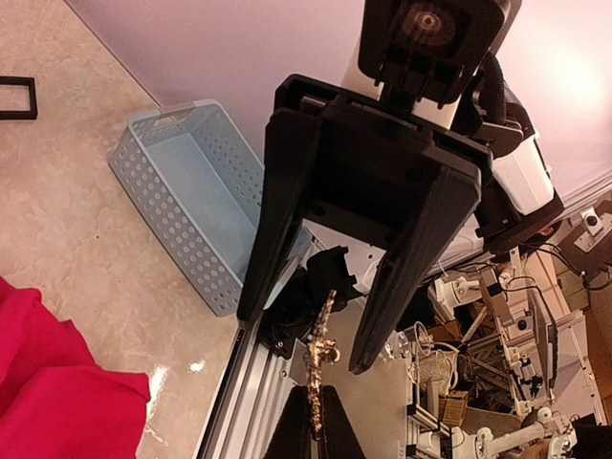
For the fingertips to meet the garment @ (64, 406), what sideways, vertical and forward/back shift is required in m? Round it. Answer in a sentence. In the end effector's own frame, reaching the garment @ (64, 406) takes a move of 0.18 m left, 0.11 m down and 0.05 m forward.
